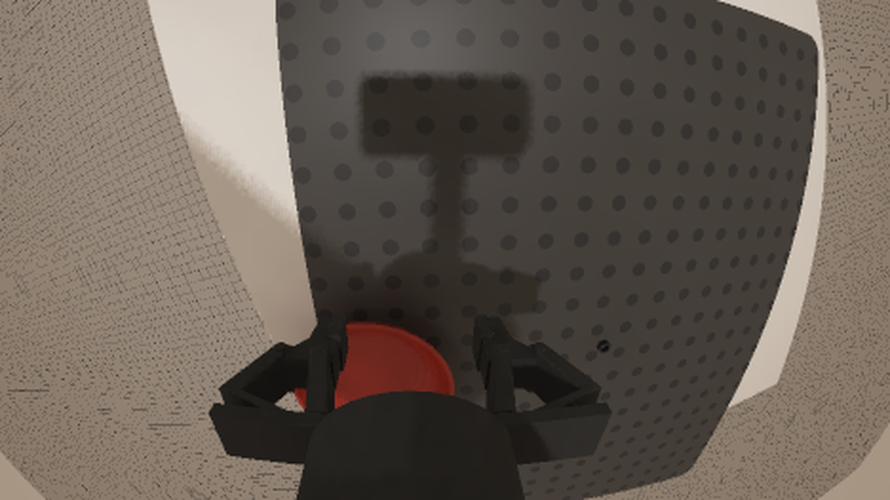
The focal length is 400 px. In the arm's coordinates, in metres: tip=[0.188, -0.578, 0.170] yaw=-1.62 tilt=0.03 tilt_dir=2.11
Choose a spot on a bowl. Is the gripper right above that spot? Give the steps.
Bowl: at (386, 364)
Going straight down, the gripper lands at: (413, 246)
Offset right in the picture: about -0.019 m
Offset up in the picture: about -0.094 m
Picture right, in the arm's axes = (cos(yaw), sin(yaw)) = (cos(-1.62), sin(-1.62)) = (-0.049, -0.999)
Picture up, in the arm's axes = (-sin(yaw), cos(yaw)) = (0.999, -0.049)
Move = offset right * picture right + offset up * picture up = -0.019 * (-0.049, -0.999) + (-0.094) * (0.999, -0.049) = (-0.093, 0.024) m
New position = tip + move = (0.188, -0.578) + (-0.093, 0.024) = (0.095, -0.554) m
Length of the move = sqrt((-0.093)^2 + 0.024^2) = 0.096 m
Lined up (within 0.02 m)? 0.096 >= 0.02, so no
